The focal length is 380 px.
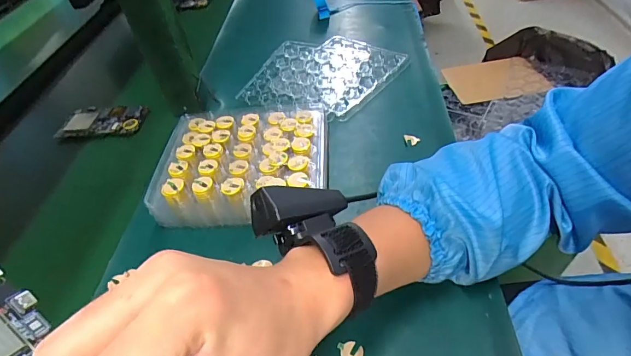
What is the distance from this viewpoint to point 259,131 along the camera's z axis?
16.59 inches

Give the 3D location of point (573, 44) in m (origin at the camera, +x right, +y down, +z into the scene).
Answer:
(0.444, -0.229, 0.658)

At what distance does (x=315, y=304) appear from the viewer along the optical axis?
8.22 inches

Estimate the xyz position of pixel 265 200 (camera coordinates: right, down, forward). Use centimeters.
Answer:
(-3.3, 1.5, 25.6)

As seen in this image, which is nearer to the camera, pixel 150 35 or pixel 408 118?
pixel 150 35

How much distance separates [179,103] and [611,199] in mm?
451

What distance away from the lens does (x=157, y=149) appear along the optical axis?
493 mm

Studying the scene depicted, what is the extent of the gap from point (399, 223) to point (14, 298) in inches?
8.82

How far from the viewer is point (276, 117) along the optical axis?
43.1 cm

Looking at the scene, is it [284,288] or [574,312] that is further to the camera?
[574,312]

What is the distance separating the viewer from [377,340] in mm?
295

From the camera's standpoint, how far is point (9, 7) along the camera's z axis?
0.894 metres

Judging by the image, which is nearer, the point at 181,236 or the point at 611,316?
the point at 181,236

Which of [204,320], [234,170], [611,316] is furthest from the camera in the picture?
[611,316]

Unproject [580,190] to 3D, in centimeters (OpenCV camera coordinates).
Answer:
(19.3, 0.9, 27.9)

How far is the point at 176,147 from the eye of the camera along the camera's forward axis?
1.319ft

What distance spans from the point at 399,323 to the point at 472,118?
39.7cm

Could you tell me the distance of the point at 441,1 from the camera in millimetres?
2143

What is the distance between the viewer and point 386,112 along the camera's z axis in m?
0.493

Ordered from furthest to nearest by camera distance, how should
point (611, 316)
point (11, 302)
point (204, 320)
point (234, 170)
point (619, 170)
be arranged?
point (611, 316) → point (234, 170) → point (619, 170) → point (11, 302) → point (204, 320)

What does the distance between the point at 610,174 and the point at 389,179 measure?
15.1cm

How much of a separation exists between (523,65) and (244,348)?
0.745 m

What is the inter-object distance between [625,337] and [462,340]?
245mm
